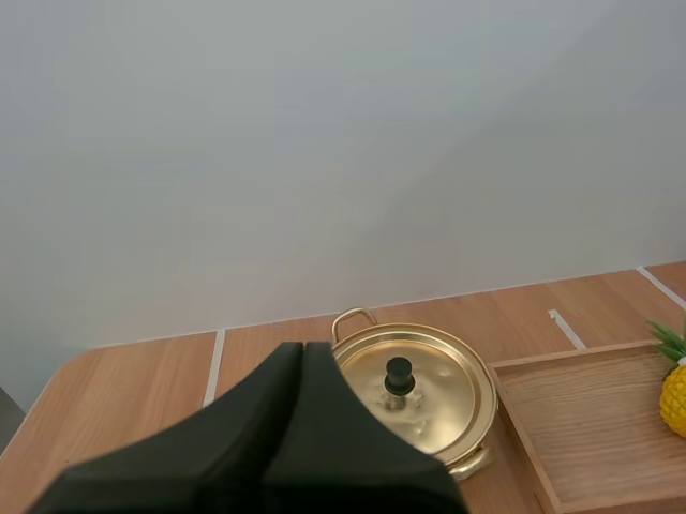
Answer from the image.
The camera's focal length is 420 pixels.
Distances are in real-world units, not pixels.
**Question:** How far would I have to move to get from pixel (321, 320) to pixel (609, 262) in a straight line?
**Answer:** 16.6 inches.

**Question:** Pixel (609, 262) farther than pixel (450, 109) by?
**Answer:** 5.7 inches.

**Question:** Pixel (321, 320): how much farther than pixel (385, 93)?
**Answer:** 6.0 inches.

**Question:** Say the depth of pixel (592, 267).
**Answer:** 23.6 inches.

